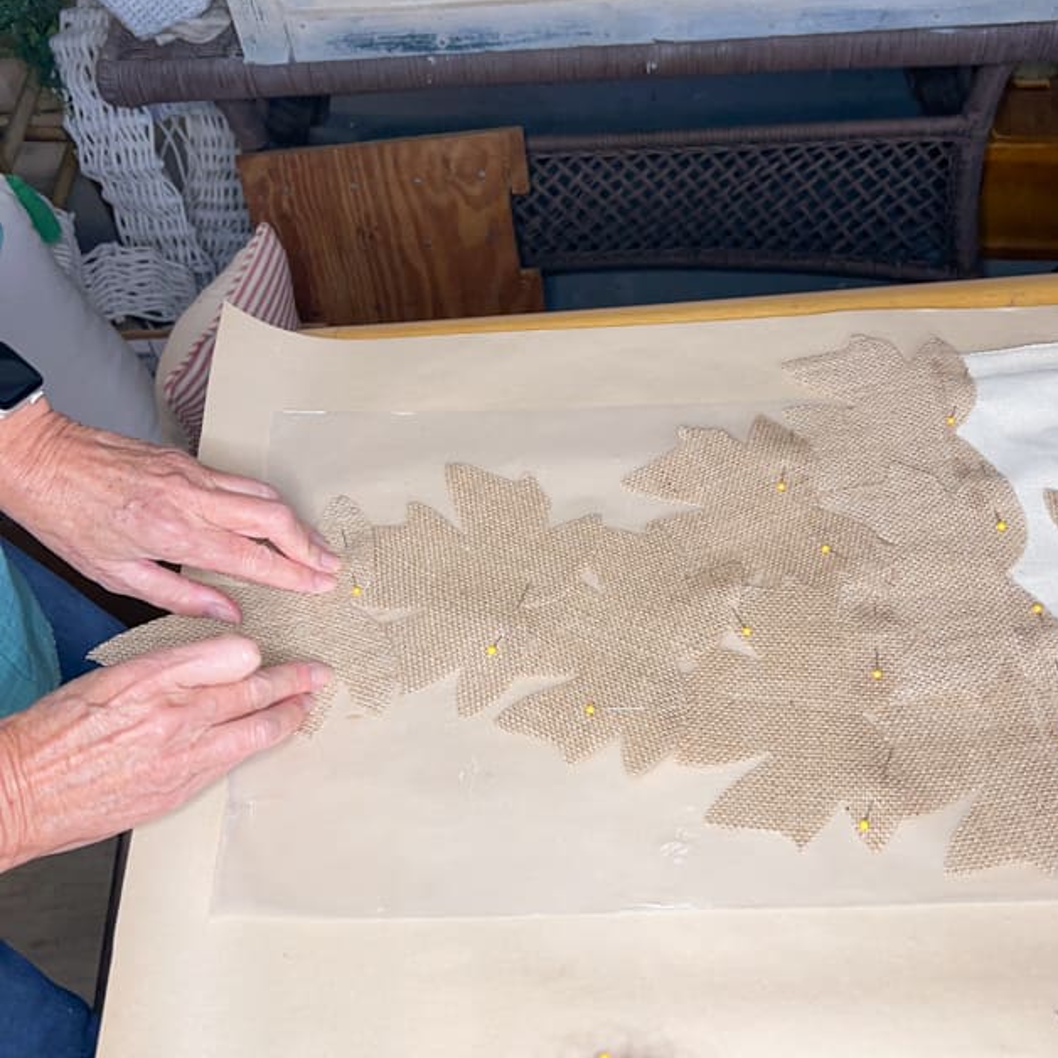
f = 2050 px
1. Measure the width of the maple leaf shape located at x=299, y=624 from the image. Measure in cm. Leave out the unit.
13.6
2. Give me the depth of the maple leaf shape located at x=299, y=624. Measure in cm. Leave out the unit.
99.1
